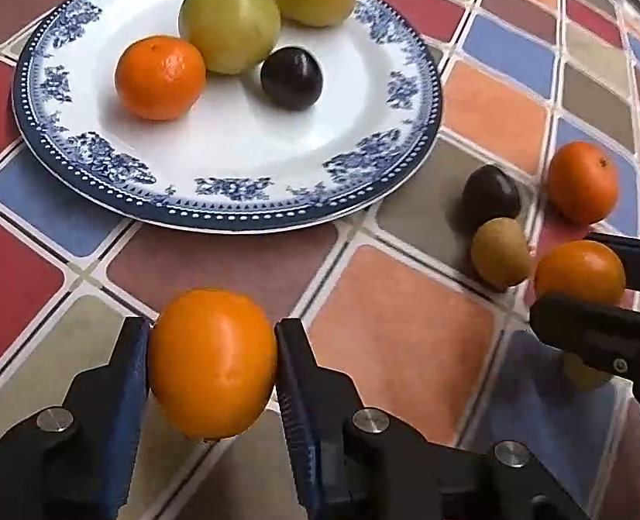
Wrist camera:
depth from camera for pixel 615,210 approximately 234 millimeters
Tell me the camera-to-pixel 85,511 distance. approximately 63 millimeters
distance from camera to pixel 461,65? approximately 265 millimeters
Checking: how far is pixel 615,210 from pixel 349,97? approximately 165 millimeters
